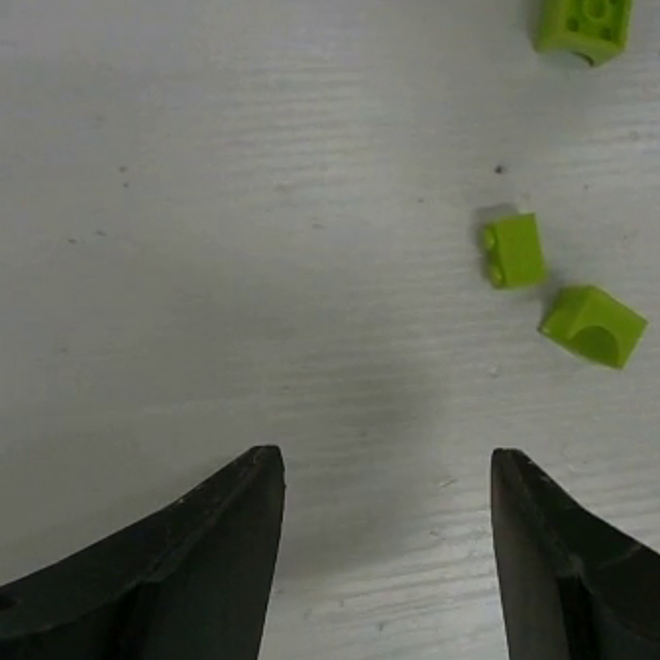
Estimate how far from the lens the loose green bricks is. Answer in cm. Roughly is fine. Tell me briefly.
Its depth is about 17 cm.
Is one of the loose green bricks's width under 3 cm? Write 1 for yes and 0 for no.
1
